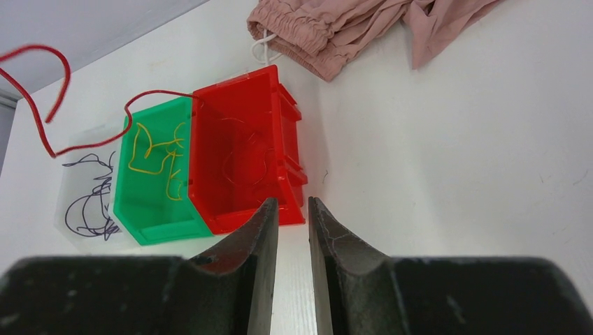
<question>Does the gripper overshoot the green tray at (x=157, y=214) with its fingertips when it advances 6.9cm in its pointing direction?</question>
<answer>no</answer>
<question>As seen in the picture, which way should the gripper move horizontally to make room between itself and the green tray at (x=157, y=214)?</question>
<answer>right</answer>
<question>If you had to move the red bin at (x=245, y=170) by hand to line it up with the gripper, which sideways direction in the image would you move it?</question>
<answer>right</answer>
<question>Is 10cm of forward travel too little to carry the fingertips to the point where they line up with the red bin at (x=245, y=170)?</question>
<answer>yes</answer>
